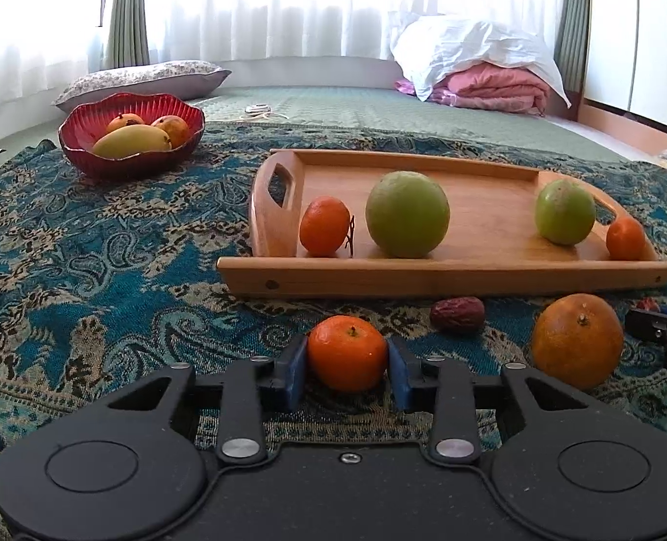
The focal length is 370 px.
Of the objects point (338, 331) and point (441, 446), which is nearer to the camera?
point (441, 446)

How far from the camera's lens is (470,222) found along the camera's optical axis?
1.010ft

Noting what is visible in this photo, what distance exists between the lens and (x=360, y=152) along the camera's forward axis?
1.369ft

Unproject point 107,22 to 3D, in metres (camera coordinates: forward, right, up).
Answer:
(1.118, -1.037, 1.091)

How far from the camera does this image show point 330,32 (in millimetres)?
1425

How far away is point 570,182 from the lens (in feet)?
0.861

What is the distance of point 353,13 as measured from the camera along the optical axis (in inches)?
53.85

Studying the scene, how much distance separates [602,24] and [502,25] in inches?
22.01

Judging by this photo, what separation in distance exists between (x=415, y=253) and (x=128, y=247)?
0.724 feet

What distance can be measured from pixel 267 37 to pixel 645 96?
1.678m

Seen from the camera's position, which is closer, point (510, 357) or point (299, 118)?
point (510, 357)

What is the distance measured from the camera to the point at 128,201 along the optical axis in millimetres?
338

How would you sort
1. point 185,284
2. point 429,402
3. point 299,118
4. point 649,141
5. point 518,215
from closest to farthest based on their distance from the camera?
point 429,402 < point 185,284 < point 518,215 < point 299,118 < point 649,141

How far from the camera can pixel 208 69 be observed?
1.169 m

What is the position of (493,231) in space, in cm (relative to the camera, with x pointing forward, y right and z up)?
(29.5, 13.8, 3.3)

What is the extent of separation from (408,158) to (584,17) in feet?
5.835

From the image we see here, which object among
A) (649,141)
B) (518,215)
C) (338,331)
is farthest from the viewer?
(649,141)

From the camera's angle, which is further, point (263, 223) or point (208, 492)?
point (263, 223)

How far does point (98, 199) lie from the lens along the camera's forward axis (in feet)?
1.138

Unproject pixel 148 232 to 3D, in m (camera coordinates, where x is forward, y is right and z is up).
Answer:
(0.280, -0.157, 0.030)

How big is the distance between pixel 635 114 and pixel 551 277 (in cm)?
152.1

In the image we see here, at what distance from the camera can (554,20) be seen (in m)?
1.307

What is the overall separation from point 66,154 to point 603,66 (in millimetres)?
1943
